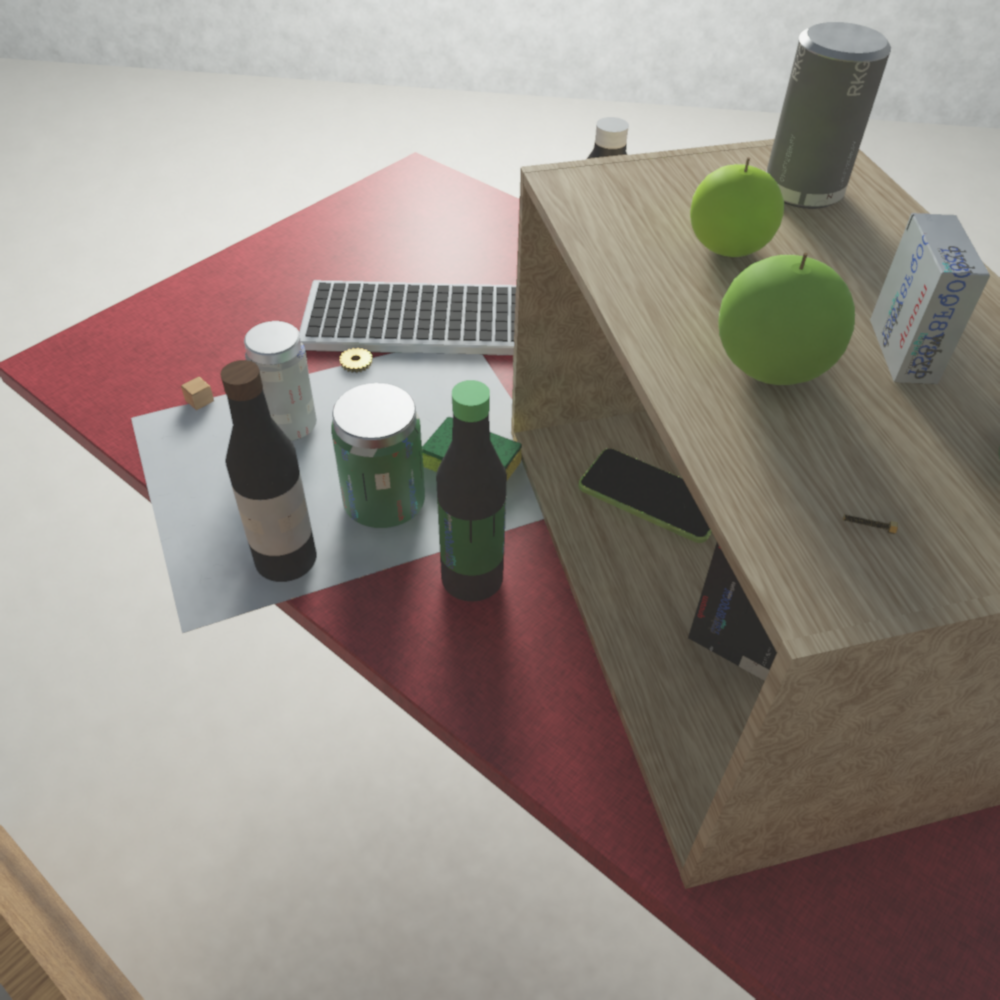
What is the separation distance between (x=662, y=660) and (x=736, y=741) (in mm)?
93

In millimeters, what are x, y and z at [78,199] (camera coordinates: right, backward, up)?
(-1323, -2851, 943)

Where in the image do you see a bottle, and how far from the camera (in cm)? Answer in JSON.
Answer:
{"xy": [266, 480], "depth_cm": 76.1}

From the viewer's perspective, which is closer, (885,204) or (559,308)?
(885,204)

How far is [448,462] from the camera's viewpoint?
74.4cm

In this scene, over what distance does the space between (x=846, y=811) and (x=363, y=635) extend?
0.422m

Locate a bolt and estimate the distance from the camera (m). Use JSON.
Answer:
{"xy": [873, 523], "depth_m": 0.501}

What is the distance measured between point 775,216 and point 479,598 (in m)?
0.416

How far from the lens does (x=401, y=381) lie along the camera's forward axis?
1.062m

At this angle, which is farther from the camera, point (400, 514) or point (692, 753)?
point (400, 514)

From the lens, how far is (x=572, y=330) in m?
0.907

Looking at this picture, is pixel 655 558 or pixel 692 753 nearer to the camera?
pixel 692 753

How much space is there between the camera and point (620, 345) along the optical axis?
61.2 cm

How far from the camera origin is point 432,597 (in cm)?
85.3

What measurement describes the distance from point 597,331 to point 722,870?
1.679 feet

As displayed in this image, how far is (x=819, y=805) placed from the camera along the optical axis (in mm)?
615

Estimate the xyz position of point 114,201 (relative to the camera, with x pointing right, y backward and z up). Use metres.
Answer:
(-1.208, -2.846, 0.935)

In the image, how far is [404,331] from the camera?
1.100 m

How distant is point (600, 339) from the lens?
92.5 centimetres
